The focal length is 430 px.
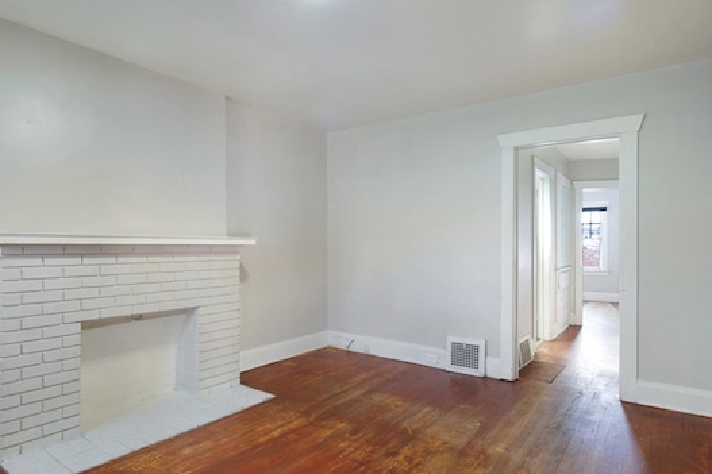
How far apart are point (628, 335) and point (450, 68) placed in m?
2.42

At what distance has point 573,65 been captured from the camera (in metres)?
3.18

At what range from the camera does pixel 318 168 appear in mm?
4970

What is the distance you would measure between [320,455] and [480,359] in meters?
2.01

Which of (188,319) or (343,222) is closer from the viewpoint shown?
(188,319)

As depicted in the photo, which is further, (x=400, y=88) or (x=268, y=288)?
(x=268, y=288)

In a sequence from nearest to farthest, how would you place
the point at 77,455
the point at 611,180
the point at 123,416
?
the point at 77,455 → the point at 123,416 → the point at 611,180

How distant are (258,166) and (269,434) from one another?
8.38ft

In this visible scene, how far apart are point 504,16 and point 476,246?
2.06 meters

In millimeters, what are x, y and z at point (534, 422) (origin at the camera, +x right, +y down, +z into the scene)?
(1218, 1272, 2947)

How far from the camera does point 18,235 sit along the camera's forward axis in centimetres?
227

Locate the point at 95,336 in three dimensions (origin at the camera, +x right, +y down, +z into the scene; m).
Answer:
(-1.83, 0.70, 2.90)

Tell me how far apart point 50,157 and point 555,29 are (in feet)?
10.5

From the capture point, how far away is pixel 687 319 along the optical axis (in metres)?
3.13

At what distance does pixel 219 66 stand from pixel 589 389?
12.8 feet

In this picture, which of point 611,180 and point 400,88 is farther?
point 611,180

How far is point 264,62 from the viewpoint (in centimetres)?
308

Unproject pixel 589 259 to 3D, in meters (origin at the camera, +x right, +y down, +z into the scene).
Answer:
(5.29, 0.53, 9.94)

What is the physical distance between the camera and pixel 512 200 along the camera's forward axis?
152 inches

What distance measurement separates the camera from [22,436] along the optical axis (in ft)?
7.66

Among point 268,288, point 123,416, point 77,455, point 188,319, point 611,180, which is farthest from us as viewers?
point 611,180

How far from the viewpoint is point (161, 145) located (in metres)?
3.25

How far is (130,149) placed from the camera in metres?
3.06
